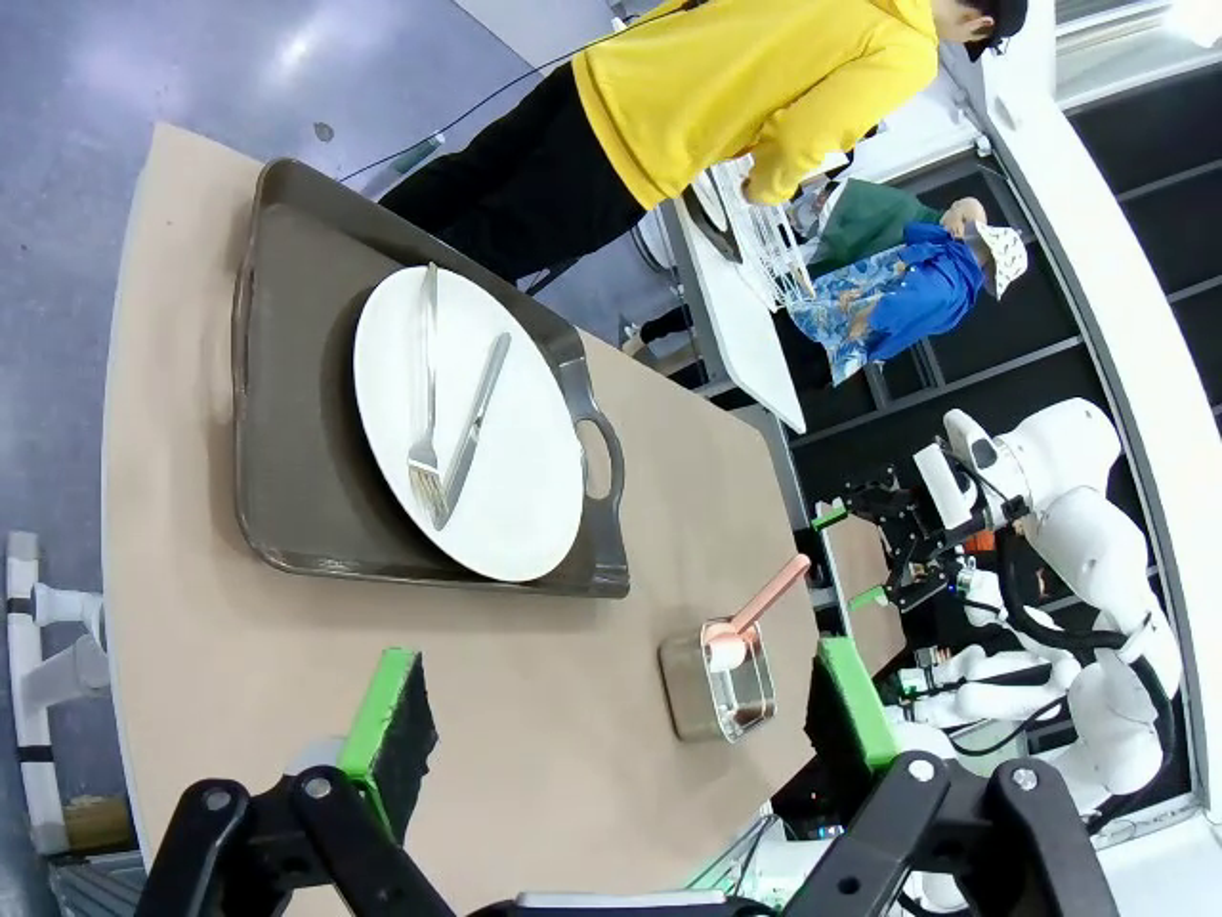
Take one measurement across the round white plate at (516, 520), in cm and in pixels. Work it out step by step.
Real size ≈ 24.9 cm
Edges: (393, 276), (542, 573)
Size in pixels = √((542 − 393)² + (573 − 276)²) = 332 px
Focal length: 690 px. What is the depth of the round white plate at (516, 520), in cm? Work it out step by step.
Depth = focal length × real size ÷ size in pixels = 690 × 24.9 ÷ 332 = 51.8 cm
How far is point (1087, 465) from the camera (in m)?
0.59
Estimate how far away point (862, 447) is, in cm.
436.9
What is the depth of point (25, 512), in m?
0.85
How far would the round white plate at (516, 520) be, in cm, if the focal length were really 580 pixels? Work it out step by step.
Depth = focal length × real size ÷ size in pixels = 580 × 24.9 ÷ 332 = 43.5 cm
